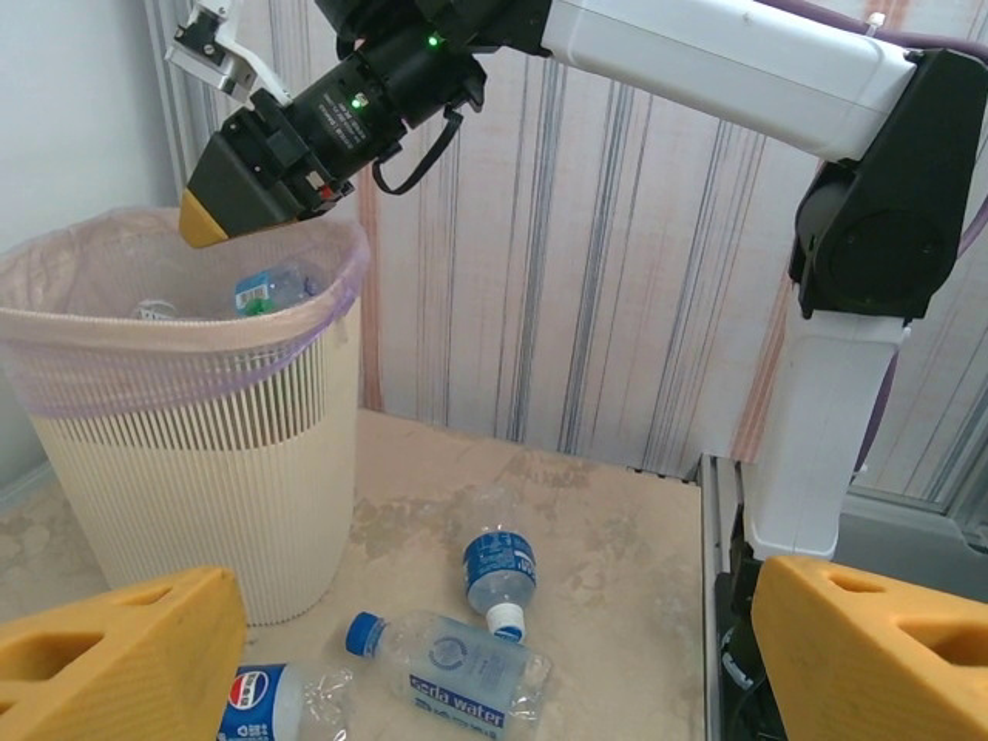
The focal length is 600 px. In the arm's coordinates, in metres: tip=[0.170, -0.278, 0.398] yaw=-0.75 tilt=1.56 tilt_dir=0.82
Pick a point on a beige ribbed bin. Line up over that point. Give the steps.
Beige ribbed bin: pixel (186, 446)
Spot straight below the gripper: below the image
Error right in the image ≈ -0.203 m
Error up in the image ≈ 0.270 m
Image right, in the arm's axes = (cos(yaw), sin(yaw)) = (cos(-0.75), sin(-0.75)) = (0.732, -0.682)
Image up, in the arm's axes = (-sin(yaw), cos(yaw)) = (0.682, 0.732)
Move = error right * image right + error up * image up = -0.203 * (0.732, -0.682) + 0.270 * (0.682, 0.732) = (0.036, 0.336) m
Target = tip + move = (0.170, -0.278) + (0.036, 0.336) = (0.206, 0.058) m
Distance to move = sqrt(0.036^2 + 0.336^2) = 0.338 m
Lined up before the move (within 0.02 m)? 0.338 >= 0.02, so no
